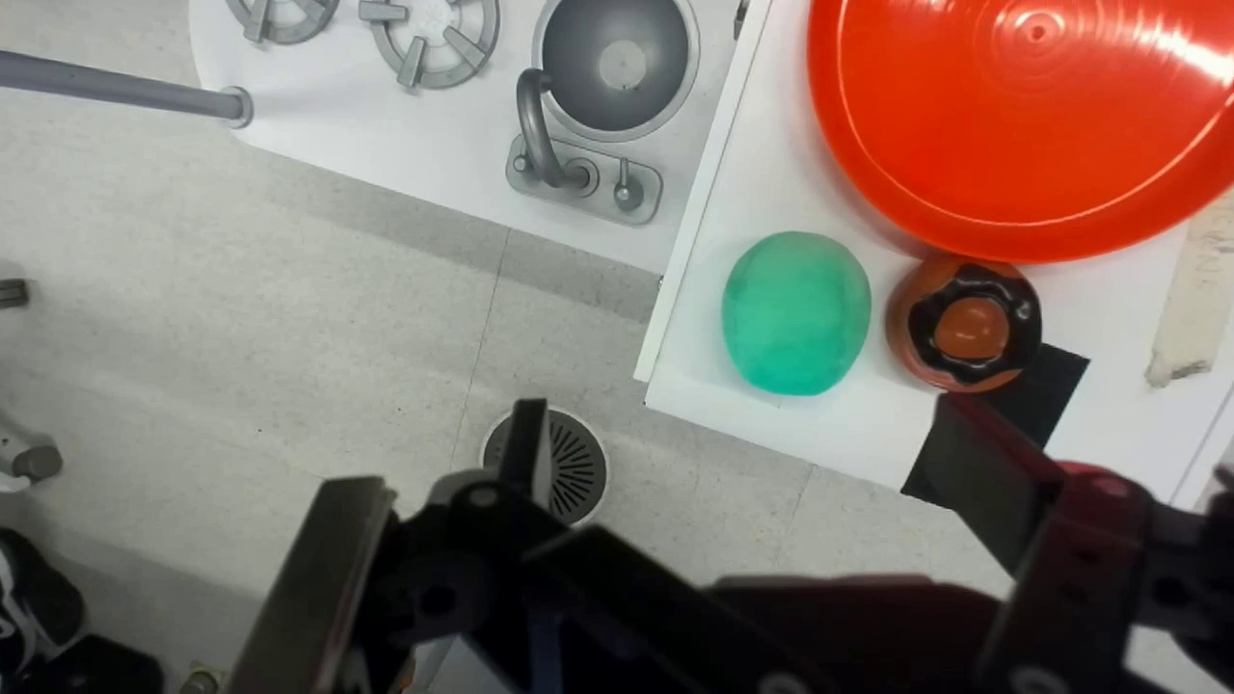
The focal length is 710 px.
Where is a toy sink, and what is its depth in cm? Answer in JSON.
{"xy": [618, 68], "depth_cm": 71.4}
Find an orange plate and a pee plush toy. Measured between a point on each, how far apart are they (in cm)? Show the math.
Orange plate: at (1042, 126), depth ~ 29.3 cm
Pee plush toy: at (795, 314), depth ~ 27.8 cm
Offset across the image ~ 13.2 cm
Depth offset = 29.3 - 27.8 = 1.5 cm
Distance = sqrt(offset across the image**2 + depth offset**2) = sqrt(13.2**2 + 1.5**2) = 13.3 cm
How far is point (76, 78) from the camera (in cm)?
55.5
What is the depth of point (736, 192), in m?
0.328
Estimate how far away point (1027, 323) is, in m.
0.292
